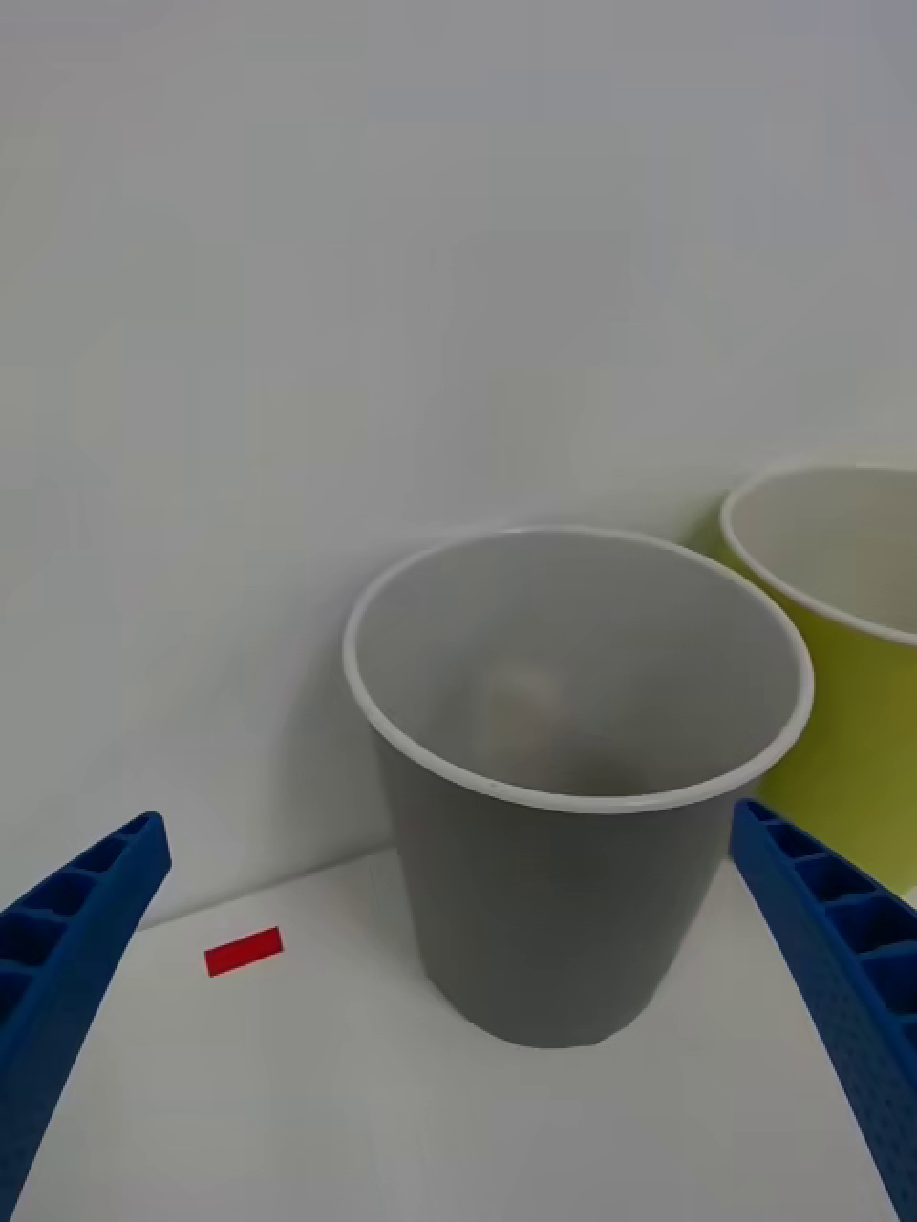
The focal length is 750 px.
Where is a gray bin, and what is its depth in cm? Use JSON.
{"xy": [558, 766], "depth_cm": 49.0}
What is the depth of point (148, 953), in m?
0.462
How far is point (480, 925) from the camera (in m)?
0.352
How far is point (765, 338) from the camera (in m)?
0.434
